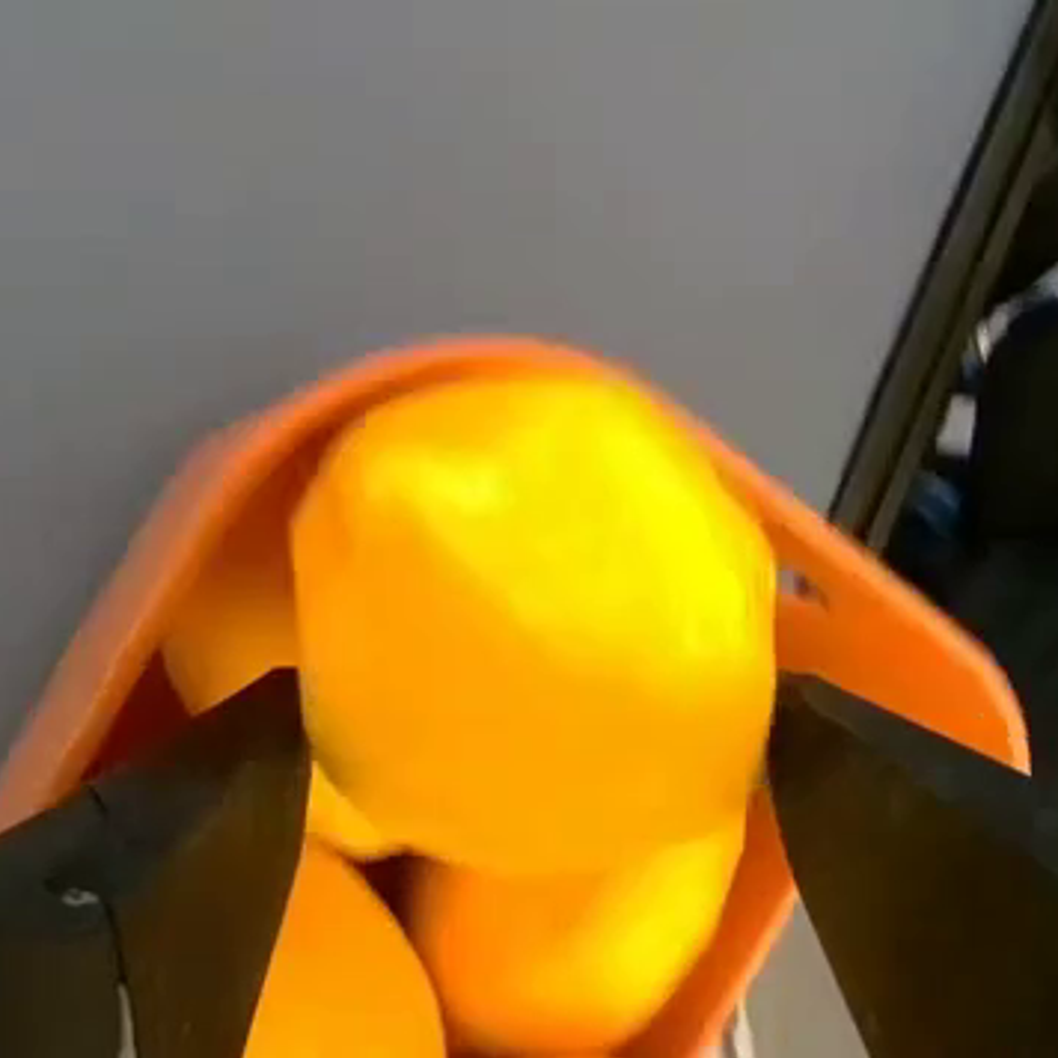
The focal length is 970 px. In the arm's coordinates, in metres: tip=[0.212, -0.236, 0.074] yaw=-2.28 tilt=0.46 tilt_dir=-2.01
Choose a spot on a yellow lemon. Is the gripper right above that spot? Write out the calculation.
Yellow lemon: pixel (533, 628)
Spot straight below the gripper: (510, 713)
Error right in the picture ≈ -0.009 m (measured in the arm's xy plane; from this camera angle, the point appears right of the landing spot)
Error up in the picture ≈ 0.017 m
Picture right, in the arm's axes = (cos(yaw), sin(yaw)) = (cos(-2.28), sin(-2.28)) = (-0.651, -0.759)
Picture up, in the arm's axes = (-sin(yaw), cos(yaw)) = (0.759, -0.651)
Move = error right × picture right + error up × picture up = -0.009 × (-0.651, -0.759) + 0.017 × (0.759, -0.651) = (0.019, -0.004) m
Target = tip + move = (0.212, -0.236) + (0.019, -0.004) = (0.231, -0.240) m
Distance to move = √(0.019² + (-0.004)²) = 0.019 m
Lined up (within 0.02 m)? 0.019 < 0.02, so yes
